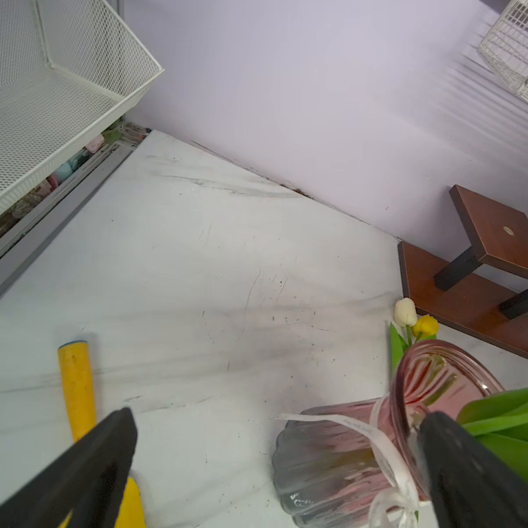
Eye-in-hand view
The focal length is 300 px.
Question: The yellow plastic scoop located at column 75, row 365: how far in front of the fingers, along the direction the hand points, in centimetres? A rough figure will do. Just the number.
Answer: 14

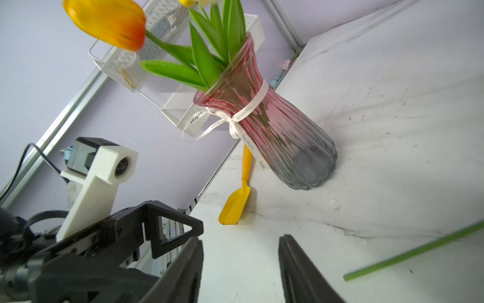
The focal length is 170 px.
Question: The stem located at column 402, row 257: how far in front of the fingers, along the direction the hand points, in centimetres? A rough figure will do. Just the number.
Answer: 4

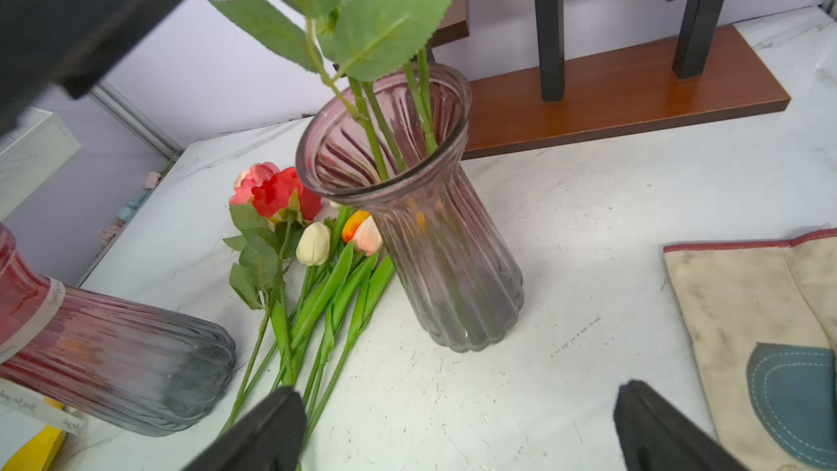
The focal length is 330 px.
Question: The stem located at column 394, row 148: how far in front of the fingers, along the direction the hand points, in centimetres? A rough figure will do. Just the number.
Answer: 13

